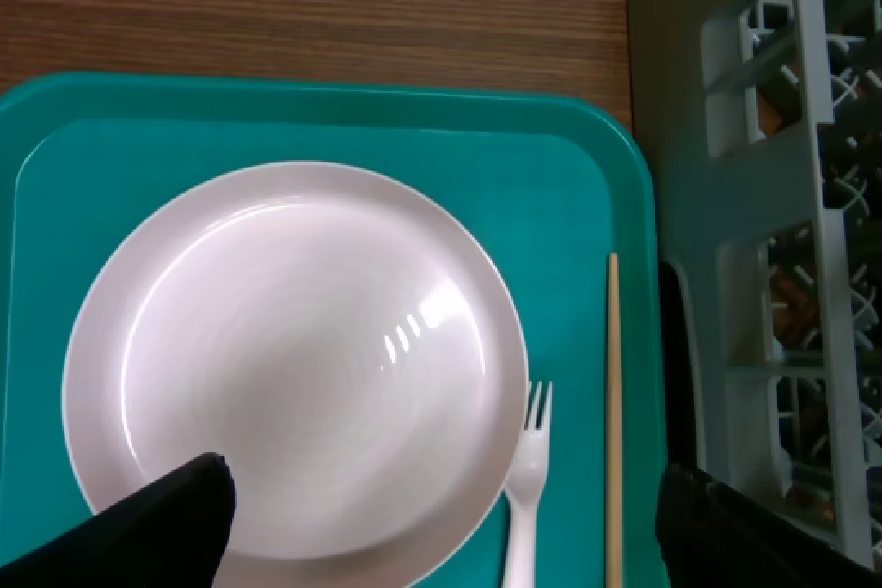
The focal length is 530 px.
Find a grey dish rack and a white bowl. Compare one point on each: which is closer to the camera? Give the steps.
Grey dish rack: at (802, 92), depth ≈ 17.6 cm
White bowl: at (294, 343), depth ≈ 23.3 cm
Depths: 17.6 < 23.3
Closer to the camera: grey dish rack
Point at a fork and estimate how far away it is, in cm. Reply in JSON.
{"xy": [528, 474], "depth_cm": 24.0}
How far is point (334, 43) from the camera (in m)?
0.26
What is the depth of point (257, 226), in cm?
23.0
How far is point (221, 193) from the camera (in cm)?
22.0
